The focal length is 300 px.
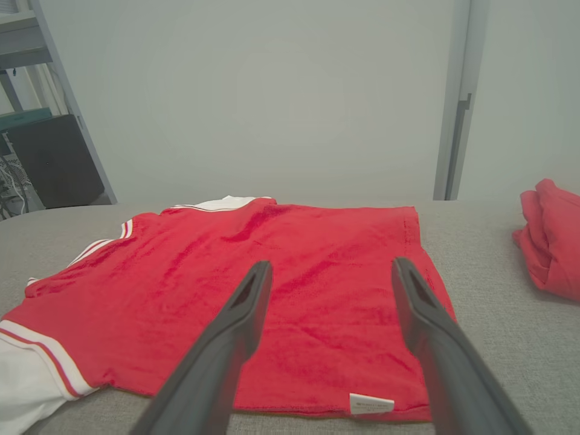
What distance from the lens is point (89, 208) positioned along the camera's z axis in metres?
0.599

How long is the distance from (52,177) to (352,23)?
160.1 cm

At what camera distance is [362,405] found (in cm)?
17.5

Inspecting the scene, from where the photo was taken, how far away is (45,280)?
1.092 feet

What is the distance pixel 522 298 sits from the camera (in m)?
0.244

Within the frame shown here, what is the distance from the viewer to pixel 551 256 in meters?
0.243

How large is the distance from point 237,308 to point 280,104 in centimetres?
73.6

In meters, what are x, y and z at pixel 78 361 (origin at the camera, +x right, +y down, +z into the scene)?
(-0.164, 0.112, 0.239)

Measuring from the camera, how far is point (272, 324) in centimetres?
25.3

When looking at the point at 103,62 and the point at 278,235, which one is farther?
the point at 103,62

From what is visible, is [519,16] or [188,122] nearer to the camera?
[519,16]

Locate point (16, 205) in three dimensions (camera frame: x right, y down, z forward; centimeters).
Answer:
(-126.2, -5.1, 150.7)

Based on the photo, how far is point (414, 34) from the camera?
626 mm

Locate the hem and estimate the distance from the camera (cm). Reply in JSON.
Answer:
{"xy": [304, 414], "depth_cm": 18.8}

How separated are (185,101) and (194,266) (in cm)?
59.8

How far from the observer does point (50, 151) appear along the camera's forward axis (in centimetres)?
160.3

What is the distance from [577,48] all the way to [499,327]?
69.1cm

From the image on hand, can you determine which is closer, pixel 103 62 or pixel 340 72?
pixel 340 72

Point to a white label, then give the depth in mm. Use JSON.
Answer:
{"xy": [371, 403], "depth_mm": 174}
